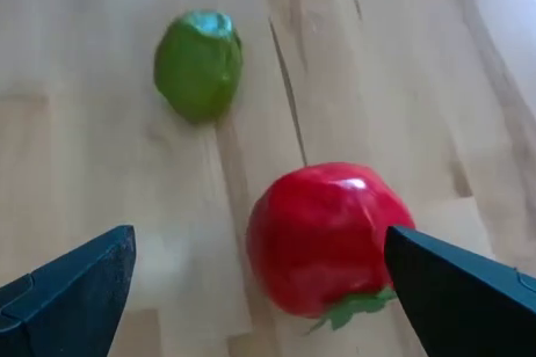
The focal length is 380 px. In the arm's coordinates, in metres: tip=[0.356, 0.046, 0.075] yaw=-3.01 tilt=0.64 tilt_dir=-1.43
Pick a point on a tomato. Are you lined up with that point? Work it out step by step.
Tomato: at (324, 213)
Going straight down, the gripper lands at: (260, 259)
Offset right in the picture ≈ 0.021 m
Offset up in the picture ≈ 0.014 m
Picture right, in the arm's axes = (cos(yaw), sin(yaw)) = (cos(-3.01), sin(-3.01)) = (-0.991, -0.131)
Picture up, in the arm's axes = (-sin(yaw), cos(yaw)) = (0.131, -0.991)
Move = offset right * picture right + offset up * picture up = 0.021 * (-0.991, -0.131) + 0.014 * (0.131, -0.991) = (-0.019, -0.017) m
Target = tip + move = (0.356, 0.046) + (-0.019, -0.017) = (0.337, 0.029) m
Distance to move = sqrt((-0.019)^2 + (-0.017)^2) = 0.025 m
Lined up (within 0.02 m)? 0.025 >= 0.02, so no
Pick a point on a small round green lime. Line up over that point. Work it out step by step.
Small round green lime: at (197, 64)
Going straight down, the gripper lands at: (260, 259)
Offset right in the picture ≈ -0.027 m
Offset up in the picture ≈ 0.087 m
Picture right, in the arm's axes = (cos(yaw), sin(yaw)) = (cos(-3.01), sin(-3.01)) = (-0.991, -0.131)
Picture up, in the arm's axes = (-sin(yaw), cos(yaw)) = (0.131, -0.991)
Move = offset right * picture right + offset up * picture up = -0.027 * (-0.991, -0.131) + 0.087 * (0.131, -0.991) = (0.038, -0.083) m
Target = tip + move = (0.356, 0.046) + (0.038, -0.083) = (0.394, -0.037) m
Distance to move = sqrt(0.038^2 + (-0.083)^2) = 0.091 m
Lined up before moving (within 0.02 m)? 0.091 >= 0.02, so no
